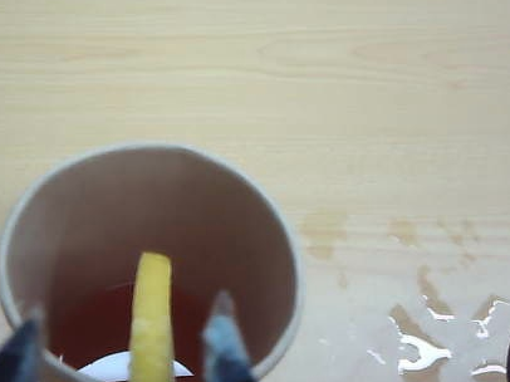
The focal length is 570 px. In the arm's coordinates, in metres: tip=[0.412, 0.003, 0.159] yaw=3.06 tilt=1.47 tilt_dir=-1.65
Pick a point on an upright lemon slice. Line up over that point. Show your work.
Upright lemon slice: pixel (151, 333)
Spot straight below the gripper: (120, 344)
Offset right in the image ≈ 0.005 m
Offset up in the image ≈ 0.000 m
Image right, in the arm's axes = (cos(yaw), sin(yaw)) = (cos(3.06), sin(3.06)) = (-0.997, 0.082)
Image up, in the arm's axes = (-sin(yaw), cos(yaw)) = (-0.082, -0.997)
Move = offset right × image right + offset up × image up = 0.005 × (-0.997, 0.082) + 0.000 × (-0.082, -0.997) = (-0.005, 0.000) m
New position = tip + move = (0.412, 0.003) + (-0.005, 0.000) = (0.407, 0.003) m
Distance to move = √((-0.005)² + 0.000²) = 0.005 m
Lined up to begin with (within 0.02 m)? 0.005 < 0.02, so yes
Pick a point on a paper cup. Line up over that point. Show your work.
Paper cup: pixel (147, 191)
Spot straight below the gripper: (120, 344)
Offset right in the image ≈ 0.000 m
Offset up in the image ≈ 0.073 m
Image right, in the arm's axes = (cos(yaw), sin(yaw)) = (cos(3.06), sin(3.06)) = (-0.997, 0.082)
Image up, in the arm's axes = (-sin(yaw), cos(yaw)) = (-0.082, -0.997)
Move = offset right × image right + offset up × image up = 0.000 × (-0.997, 0.082) + 0.073 × (-0.082, -0.997) = (-0.006, -0.073) m
New position = tip + move = (0.412, 0.003) + (-0.006, -0.073) = (0.406, -0.070) m
Distance to move = √((-0.006)² + (-0.073)²) = 0.073 m
Lined up to begin with (within 0.02 m)? 0.073 ≥ 0.02, so no
